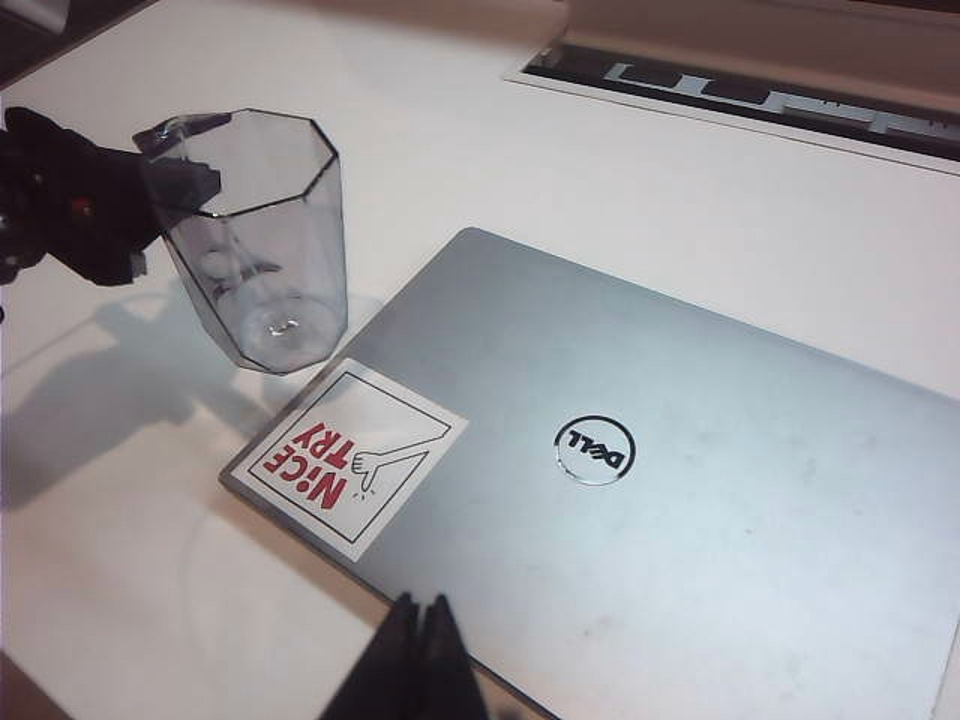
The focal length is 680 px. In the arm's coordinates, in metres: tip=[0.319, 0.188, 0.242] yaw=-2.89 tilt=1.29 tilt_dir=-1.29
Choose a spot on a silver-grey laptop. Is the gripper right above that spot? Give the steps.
Silver-grey laptop: pixel (687, 516)
Where the gripper would land: below the image
Error right in the image ≈ 0.080 m
Error up in the image ≈ 0.123 m
Image right, in the arm's axes = (cos(yaw), sin(yaw)) = (cos(-2.89), sin(-2.89)) = (-0.969, -0.249)
Image up, in the arm's axes = (-sin(yaw), cos(yaw)) = (0.249, -0.969)
Move = error right × image right + error up × image up = 0.080 × (-0.969, -0.249) + 0.123 × (0.249, -0.969) = (-0.047, -0.139) m
Goal = tip + move = (0.319, 0.188) + (-0.047, -0.139) = (0.272, 0.049) m
Distance to move = √((-0.047)² + (-0.139)²) = 0.147 m
Lined up (within 0.02 m)? 0.147 ≥ 0.02, so no
